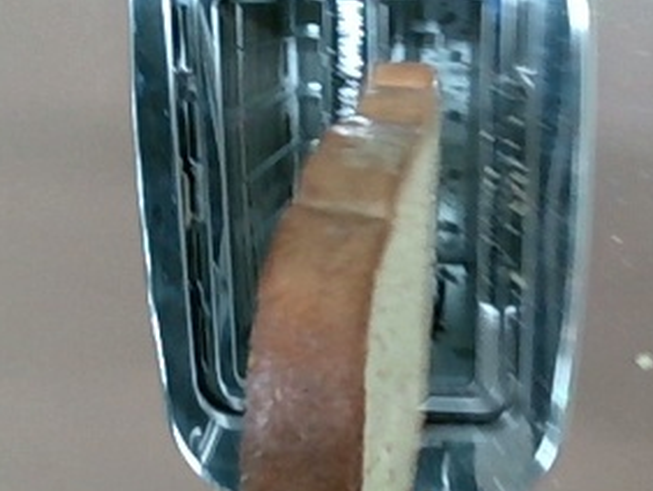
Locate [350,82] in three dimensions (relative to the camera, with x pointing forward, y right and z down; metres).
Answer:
(0.291, 0.008, -0.053)

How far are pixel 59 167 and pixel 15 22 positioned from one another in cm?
8.2

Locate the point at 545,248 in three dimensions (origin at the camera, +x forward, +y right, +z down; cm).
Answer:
(29.7, 7.3, 0.1)

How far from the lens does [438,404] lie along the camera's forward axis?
0.32 meters

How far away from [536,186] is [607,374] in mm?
239

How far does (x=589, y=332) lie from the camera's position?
1.600 feet

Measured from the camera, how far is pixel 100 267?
0.52 metres

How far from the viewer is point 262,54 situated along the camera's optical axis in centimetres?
30.2

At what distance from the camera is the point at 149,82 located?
0.30 metres

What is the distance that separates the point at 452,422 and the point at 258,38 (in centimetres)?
15.0

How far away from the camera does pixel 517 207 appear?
0.29m

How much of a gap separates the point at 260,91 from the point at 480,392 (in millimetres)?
130

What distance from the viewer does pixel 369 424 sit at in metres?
0.14

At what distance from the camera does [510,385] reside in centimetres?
31.5

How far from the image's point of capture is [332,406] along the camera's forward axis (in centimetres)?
13.4

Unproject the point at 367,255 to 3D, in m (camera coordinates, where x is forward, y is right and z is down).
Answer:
(0.142, 0.007, 0.002)

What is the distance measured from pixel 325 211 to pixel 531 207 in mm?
159
